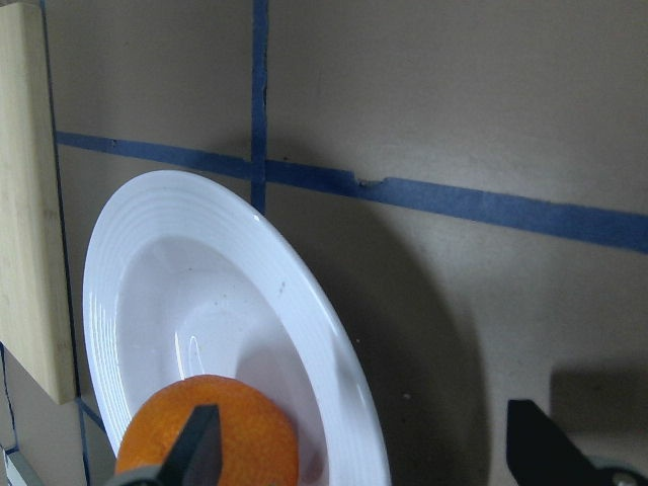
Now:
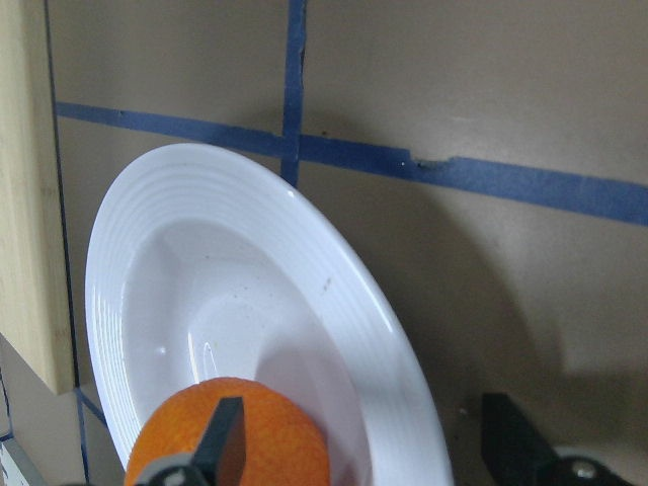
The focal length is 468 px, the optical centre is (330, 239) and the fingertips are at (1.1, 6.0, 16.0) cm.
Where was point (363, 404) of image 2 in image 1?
[319, 398]
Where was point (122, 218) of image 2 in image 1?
[114, 235]
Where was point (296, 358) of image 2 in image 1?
[269, 357]
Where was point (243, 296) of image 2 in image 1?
[222, 303]
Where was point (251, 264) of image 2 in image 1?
[228, 275]
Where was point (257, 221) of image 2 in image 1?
[227, 236]
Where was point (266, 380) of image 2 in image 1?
[245, 376]
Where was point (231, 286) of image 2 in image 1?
[212, 294]
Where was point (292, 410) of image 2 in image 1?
[262, 402]
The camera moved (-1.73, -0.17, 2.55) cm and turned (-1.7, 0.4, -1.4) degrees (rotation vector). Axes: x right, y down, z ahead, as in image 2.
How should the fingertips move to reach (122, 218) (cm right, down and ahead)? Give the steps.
In image 1: (114, 235)
Lens distortion: small
Corrected for the turn = (114, 235) rotated by (1.7, -0.4, 1.4) degrees = (110, 216)
Disparity in x = 110 − 122 = -12 px
Pixels from centre = 110 − 330 = -220 px
Depth = (focal length × move right − pixels from centre × move ahead) / disparity = (468 × (-1.73) − (-220) × 2.55) / (-12) = (-809.64 − (-561)) / (-12) = -248.64 / (-12) = 20.7 cm
Right of the camera = (x − centre x) × depth / focal length = (122 − 330) × 20.7 / 468 = -9.2 cm
Down from the camera = (y − centre y) × depth / focal length = (218 − 239) × 20.7 / 468 = -0.9 cm
From the fingertips = (right, down, depth) − fingertips = (-9.2, -0.9, 20.7) − (1.1, 6.0, 16.0) = (-10.3, -6.9, 4.7) cm
Between the fingers? no
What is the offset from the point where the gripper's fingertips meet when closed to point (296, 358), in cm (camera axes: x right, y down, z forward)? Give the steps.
In image 1: (269, 357)
Lens distortion: small
Corrected for the turn = (269, 357) rotated by (1.7, -0.4, 1.4) degrees = (263, 341)
Disparity in x = 263 − 296 = -33 px
Pixels from centre = 263 − 330 = -67 px
Depth = (focal length × move right − pixels from centre × move ahead) / disparity = (468 × (-1.73) − (-67) × 2.55) / (-33) = (-809.64 − (-170.85)) / (-33) = -638.79 / (-33) = 19.4 cm
Right of the camera = (x − centre x) × depth / focal length = (296 − 330) × 19.4 / 468 = -1.4 cm
Down from the camera = (y − centre y) × depth / focal length = (358 − 239) × 19.4 / 468 = 4.9 cm
From the fingertips = (right, down, depth) − fingertips = (-1.4, 4.9, 19.4) − (1.1, 6.0, 16.0) = (-2.5, -1.1, 3.4) cm
Between the fingers? no
